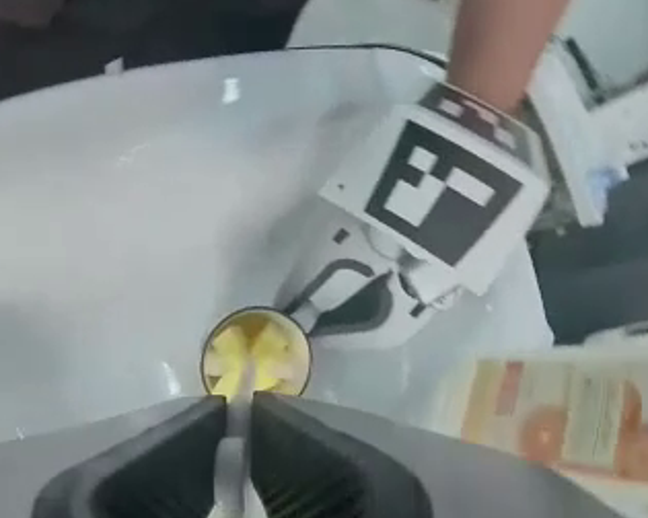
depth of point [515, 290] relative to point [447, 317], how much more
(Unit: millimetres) by 64mm
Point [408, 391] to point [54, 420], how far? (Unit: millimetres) The distance is about 281mm.
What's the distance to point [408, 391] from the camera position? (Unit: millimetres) 262mm or so.
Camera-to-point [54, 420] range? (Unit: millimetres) Estimated at 157mm.
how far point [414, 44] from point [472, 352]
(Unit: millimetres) Looks like 2262mm.
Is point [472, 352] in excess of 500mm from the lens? No
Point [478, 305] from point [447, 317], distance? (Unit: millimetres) Roughly 49mm.
